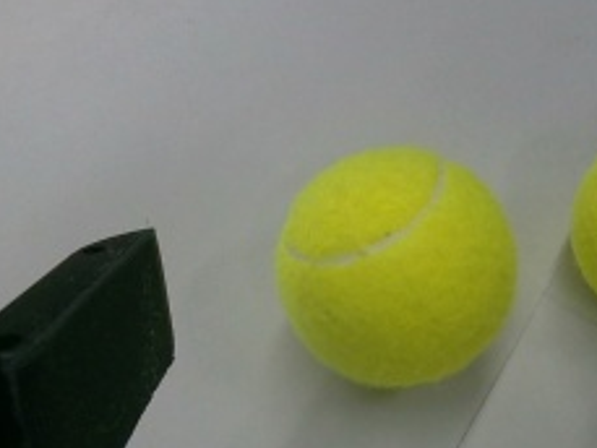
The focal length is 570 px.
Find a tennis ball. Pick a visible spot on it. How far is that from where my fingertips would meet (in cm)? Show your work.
Where the fingertips would meet: pixel (400, 282), depth ≈ 10.8 cm
Tennis ball: pixel (397, 251), depth ≈ 13.1 cm
Ahead = object depth - fingertip depth = 13.1 - 10.8 = 2.3 cm
Right of the fingertips ≈ 0.0 cm
Down from the fingertips ≈ -0.8 cm
Total distance = sqrt(ahead^2 + right^2 + down^2) = sqrt(2.3^2 + 0.0^2 + (-0.8)^2) = 2.4 cm
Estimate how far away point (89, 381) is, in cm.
7.5
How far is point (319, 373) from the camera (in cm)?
18.1
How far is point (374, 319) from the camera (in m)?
0.133
